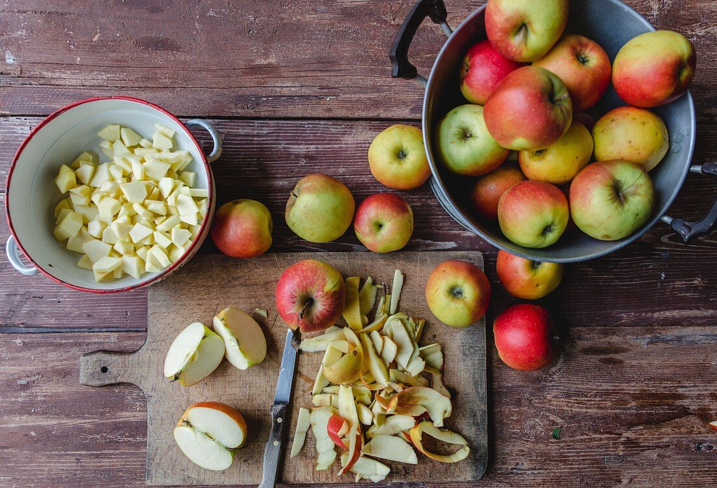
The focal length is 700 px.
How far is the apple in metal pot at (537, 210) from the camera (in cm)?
65.4
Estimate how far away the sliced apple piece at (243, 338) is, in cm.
76.3
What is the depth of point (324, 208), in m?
0.741
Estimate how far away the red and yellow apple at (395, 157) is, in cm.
74.1
